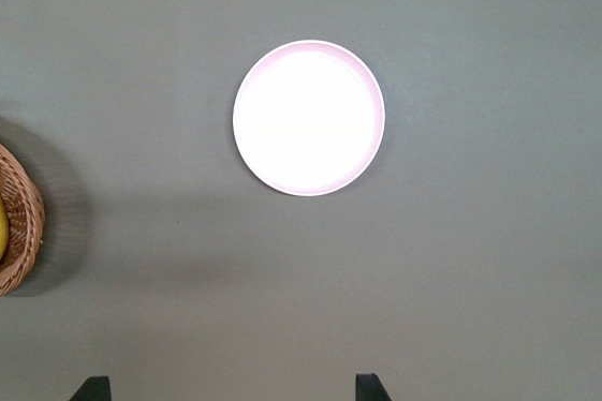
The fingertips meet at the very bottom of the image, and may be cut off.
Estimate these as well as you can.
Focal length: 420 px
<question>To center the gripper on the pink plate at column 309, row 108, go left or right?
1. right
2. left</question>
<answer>1.</answer>
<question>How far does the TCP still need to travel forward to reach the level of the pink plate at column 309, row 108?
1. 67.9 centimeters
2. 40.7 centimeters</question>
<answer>2.</answer>
